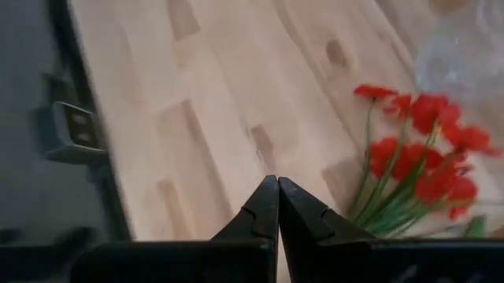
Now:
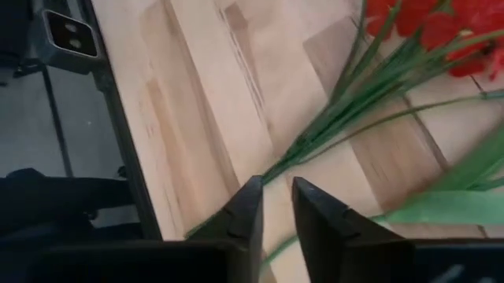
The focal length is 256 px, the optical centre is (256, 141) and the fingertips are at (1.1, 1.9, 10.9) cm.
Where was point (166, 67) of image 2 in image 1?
[185, 170]
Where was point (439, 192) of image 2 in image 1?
out of view
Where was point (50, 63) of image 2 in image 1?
[51, 157]
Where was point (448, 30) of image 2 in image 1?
[433, 191]
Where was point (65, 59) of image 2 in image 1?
[69, 153]
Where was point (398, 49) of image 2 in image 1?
[394, 190]
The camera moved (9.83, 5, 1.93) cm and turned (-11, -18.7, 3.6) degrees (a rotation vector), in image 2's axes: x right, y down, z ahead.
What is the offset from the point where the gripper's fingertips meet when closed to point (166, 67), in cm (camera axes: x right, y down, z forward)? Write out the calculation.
Match in image 1: (185, 170)
Lens distortion: small
Corrected for the turn = (185, 170) rotated by (11, 18.7, -3.6) degrees = (271, 122)
Disparity in x = 271 − 166 = 105 px
Pixels from centre = 271 − 256 = 15 px
Depth = (focal length × move right − pixels from centre × move ahead) / disparity = (256 × 9.83 − 15 × 1.93) / 105 = (2516.48 − 28.95) / 105 = 2487.53 / 105 = 23.7 cm
Right of the camera ≈ -8.4 cm
Down from the camera ≈ -7.0 cm
From the fingertips = (right, down, depth) − fingertips = (-8.4, -7.0, 23.7) − (1.1, 1.9, 10.9) = (-9.5, -8.9, 12.8) cm
Is that point where the fingertips would close? no
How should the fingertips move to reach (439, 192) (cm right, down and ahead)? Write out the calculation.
Match in image 1: out of view, so can't triangulate
Estimated depth ≈ 13.7 cm
Right of the camera = (x − centre x) × depth / focal length = (439 − 256) × 13.7 / 256 = 9.8 cm
Down from the camera = (y − centre y) × depth / focal length = (192 − 141) × 13.7 / 256 = 2.7 cm
From the fingertips = (right, down, depth) − fingertips = (9.8, 2.7, 13.7) − (1.1, 1.9, 10.9) = (8.7, 0.8, 2.8) cm
Is that point where the fingertips would close? no
